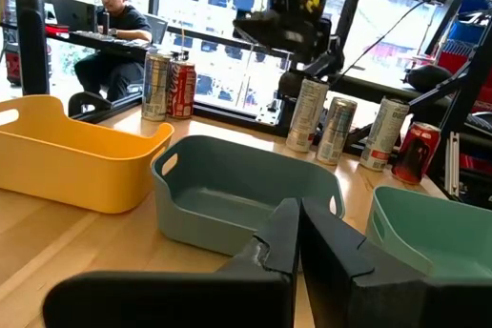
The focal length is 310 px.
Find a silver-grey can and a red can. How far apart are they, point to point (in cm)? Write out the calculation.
Silver-grey can: pixel (157, 61), depth ~ 65.7 cm
Red can: pixel (422, 138), depth ~ 63.7 cm
Difference across the image ~ 58.1 cm
Depth difference = 65.7 - 63.7 = 2.0 cm
Total distance = sqrt(difference across the image**2 + depth difference**2) = sqrt(58.1**2 + 2.0**2) = 58.1 cm
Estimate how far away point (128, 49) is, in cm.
208.8
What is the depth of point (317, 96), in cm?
66.0
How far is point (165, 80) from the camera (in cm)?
67.9
